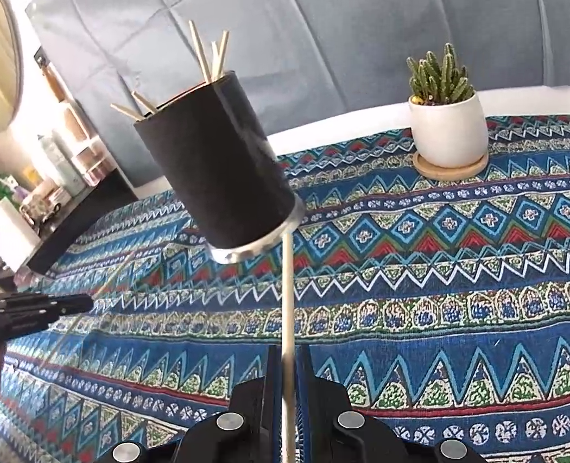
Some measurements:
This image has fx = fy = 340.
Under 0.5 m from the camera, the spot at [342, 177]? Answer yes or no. yes
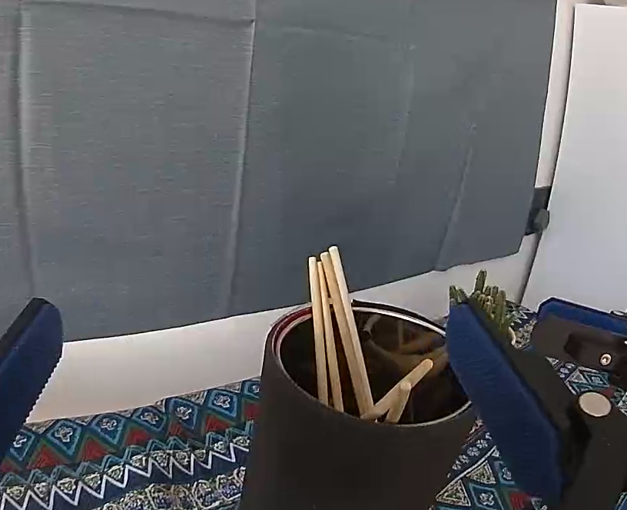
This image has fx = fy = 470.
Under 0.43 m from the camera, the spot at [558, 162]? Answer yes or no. no
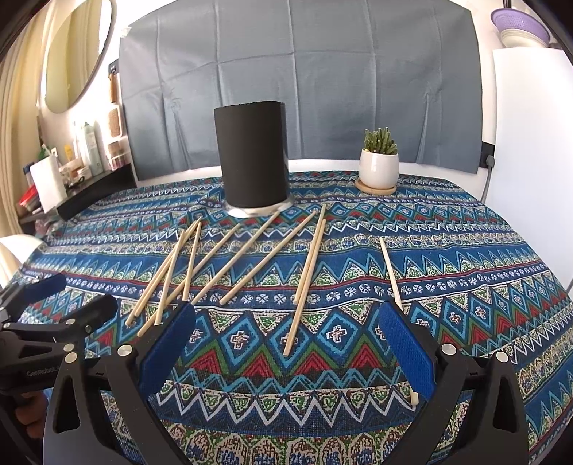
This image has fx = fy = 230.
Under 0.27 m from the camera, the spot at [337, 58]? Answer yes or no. no
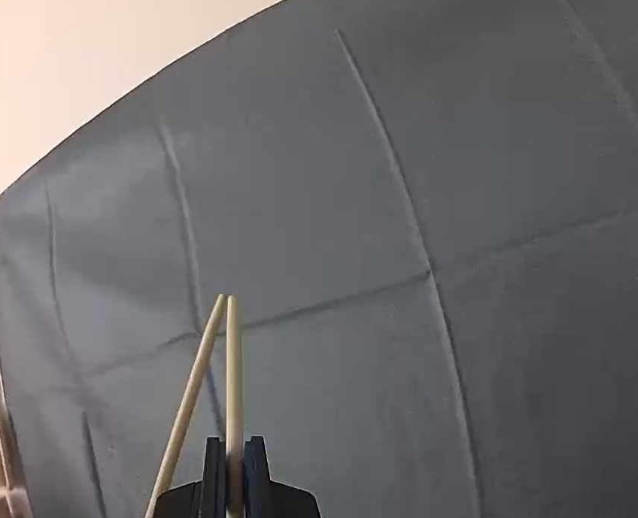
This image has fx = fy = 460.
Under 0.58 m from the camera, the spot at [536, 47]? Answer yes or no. yes
